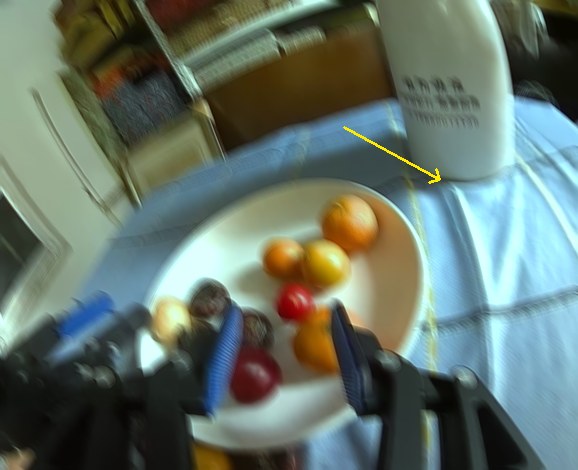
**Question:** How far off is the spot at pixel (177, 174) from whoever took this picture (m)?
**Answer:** The estimated depth of the spot at pixel (177, 174) from the camera is 1.207 meters.

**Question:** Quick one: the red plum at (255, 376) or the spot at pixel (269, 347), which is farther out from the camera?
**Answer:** Of the spot at pixel (269, 347) and the red plum at (255, 376), the more distant from the viewpoint is the spot at pixel (269, 347).

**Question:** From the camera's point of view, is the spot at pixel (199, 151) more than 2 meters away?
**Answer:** No

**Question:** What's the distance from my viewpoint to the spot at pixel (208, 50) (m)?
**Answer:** The spot at pixel (208, 50) lies at roughly 0.877 meters from the camera.

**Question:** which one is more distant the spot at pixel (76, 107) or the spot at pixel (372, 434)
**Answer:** Given the spot at pixel (76, 107) and the spot at pixel (372, 434), the farther one from the lens is the spot at pixel (76, 107).

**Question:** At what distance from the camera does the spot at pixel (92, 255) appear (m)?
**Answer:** From where the picture was taken, the spot at pixel (92, 255) is about 1.107 meters away.

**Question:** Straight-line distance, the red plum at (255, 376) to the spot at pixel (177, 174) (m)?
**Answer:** The red plum at (255, 376) and the spot at pixel (177, 174) sit about 1.248 meters from each other.

